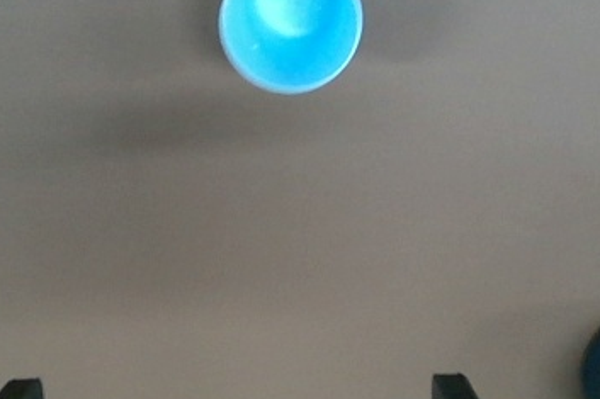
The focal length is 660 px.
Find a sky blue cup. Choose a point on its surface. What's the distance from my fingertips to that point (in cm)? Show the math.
Where the fingertips would meet: at (241, 384), depth ≈ 16.4 cm
Sky blue cup: at (289, 11), depth ≈ 42.3 cm
Forward = object depth − fingertip depth = 42.3 − 16.4 = 25.9 cm
Right of the fingertips ≈ 1.4 cm
Down from the fingertips ≈ -14.6 cm
Distance = √(forward² + right² + down²) = √(25.9² + 1.4² + (-14.6)²) = 29.8 cm
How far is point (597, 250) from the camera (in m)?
0.492
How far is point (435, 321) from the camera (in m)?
0.525
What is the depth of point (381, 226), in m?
0.494
